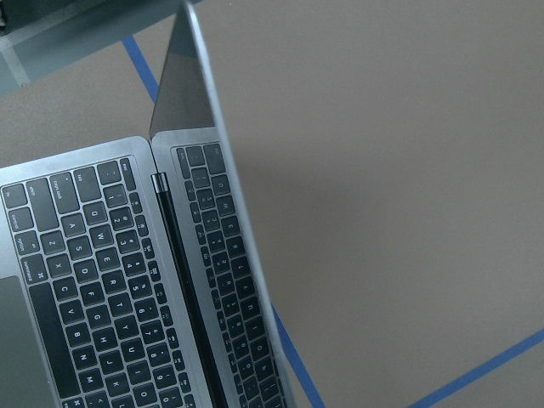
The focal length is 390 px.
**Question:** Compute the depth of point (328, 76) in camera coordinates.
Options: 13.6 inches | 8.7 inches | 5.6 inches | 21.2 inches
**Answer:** 13.6 inches

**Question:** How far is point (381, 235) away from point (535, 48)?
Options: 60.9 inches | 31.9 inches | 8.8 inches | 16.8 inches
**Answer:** 8.8 inches

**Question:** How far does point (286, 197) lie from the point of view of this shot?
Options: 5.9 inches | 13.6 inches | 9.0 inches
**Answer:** 13.6 inches

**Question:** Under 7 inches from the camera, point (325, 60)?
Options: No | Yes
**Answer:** No

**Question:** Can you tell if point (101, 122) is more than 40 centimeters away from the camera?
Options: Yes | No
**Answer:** No

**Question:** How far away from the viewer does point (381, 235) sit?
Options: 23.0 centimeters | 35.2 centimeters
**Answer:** 35.2 centimeters

